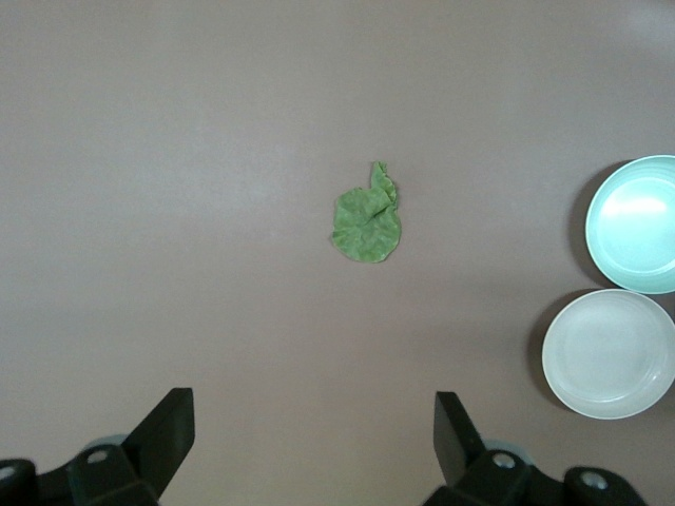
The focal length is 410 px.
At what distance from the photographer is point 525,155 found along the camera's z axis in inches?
23.67

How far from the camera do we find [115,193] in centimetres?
63.7

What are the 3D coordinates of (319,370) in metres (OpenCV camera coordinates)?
(-0.034, 0.179, 0.646)

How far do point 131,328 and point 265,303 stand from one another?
0.736 ft

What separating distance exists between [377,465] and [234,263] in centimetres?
39.6

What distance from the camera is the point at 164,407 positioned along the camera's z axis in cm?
13.2

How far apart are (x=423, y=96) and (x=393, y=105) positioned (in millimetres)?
45

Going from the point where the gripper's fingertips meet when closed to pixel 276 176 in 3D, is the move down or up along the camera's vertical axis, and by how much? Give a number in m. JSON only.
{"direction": "up", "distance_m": 0.185}

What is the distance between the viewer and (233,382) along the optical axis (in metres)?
0.66

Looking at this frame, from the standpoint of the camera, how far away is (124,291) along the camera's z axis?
2.134ft

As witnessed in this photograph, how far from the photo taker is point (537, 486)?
100 millimetres

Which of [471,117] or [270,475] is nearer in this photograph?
[471,117]

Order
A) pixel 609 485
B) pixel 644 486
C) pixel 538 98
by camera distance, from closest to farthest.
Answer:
pixel 609 485
pixel 538 98
pixel 644 486

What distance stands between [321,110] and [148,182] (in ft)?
0.95

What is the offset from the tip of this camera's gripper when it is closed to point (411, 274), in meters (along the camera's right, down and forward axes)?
(0.119, -0.036, 0.461)

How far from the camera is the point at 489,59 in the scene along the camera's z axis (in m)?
0.59

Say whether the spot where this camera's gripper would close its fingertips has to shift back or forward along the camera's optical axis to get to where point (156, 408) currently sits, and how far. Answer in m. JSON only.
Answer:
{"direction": "back", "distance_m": 0.032}

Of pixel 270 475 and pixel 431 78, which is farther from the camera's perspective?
pixel 270 475

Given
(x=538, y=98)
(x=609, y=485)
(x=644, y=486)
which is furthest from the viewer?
(x=644, y=486)

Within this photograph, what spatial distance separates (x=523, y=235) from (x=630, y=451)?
380 millimetres

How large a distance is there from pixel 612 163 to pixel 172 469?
0.68 meters

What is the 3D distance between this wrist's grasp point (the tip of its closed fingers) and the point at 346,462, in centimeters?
56.2

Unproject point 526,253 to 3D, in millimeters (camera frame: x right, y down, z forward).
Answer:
(280, -6, 614)

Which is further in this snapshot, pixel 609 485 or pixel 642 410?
pixel 642 410

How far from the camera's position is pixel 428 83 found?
599mm

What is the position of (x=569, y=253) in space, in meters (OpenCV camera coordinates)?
(0.343, -0.006, 0.610)

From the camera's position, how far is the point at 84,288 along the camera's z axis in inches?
25.71
